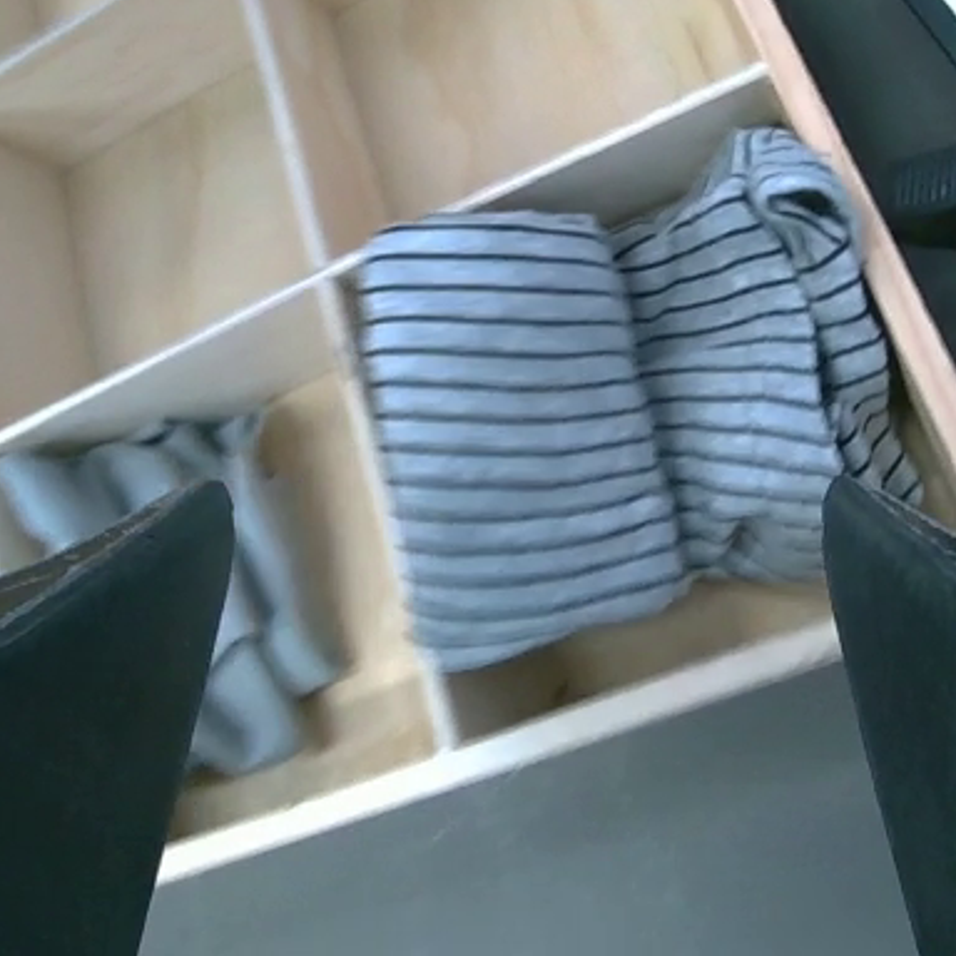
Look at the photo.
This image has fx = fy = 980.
Edge to edge, the grey striped underwear at pixel [621, 414] spans 0.096 m.
Along the camera's viewing axis, the wooden tray at pixel [185, 28] is 0.284 m out.
The estimated depth of the grey striped underwear at pixel [621, 414] from the camera is 0.196 m.
